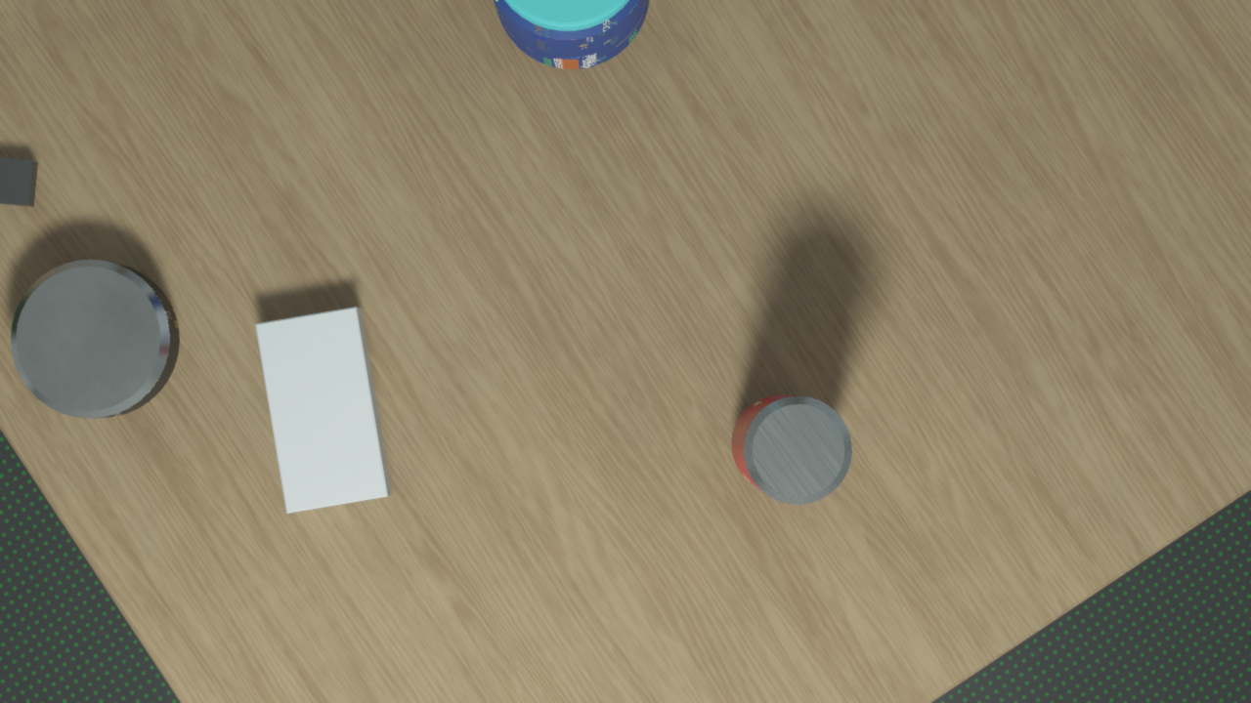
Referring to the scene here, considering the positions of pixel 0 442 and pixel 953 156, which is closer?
pixel 953 156

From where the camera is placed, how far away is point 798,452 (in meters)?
1.066

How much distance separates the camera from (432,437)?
1.200 m

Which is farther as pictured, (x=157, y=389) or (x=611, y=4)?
(x=157, y=389)

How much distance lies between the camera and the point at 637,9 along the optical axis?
44.02 inches

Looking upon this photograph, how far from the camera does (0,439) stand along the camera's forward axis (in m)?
2.027

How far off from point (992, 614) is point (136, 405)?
0.478 metres

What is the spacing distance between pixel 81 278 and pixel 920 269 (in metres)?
0.453

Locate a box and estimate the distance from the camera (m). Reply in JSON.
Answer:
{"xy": [323, 409], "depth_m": 1.177}

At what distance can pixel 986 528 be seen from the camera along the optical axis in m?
1.199

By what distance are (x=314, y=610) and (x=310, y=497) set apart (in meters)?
0.067

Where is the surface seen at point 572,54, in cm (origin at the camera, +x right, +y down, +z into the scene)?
(-2.8, -15.5, 114.5)

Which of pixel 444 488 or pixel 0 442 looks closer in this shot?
pixel 444 488

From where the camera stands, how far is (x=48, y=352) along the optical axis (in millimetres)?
1166

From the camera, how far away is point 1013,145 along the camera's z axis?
120.3 cm

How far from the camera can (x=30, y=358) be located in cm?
116.6

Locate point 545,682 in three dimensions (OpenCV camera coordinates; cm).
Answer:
(-4.4, 18.1, 119.8)

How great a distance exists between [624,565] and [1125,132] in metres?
0.364
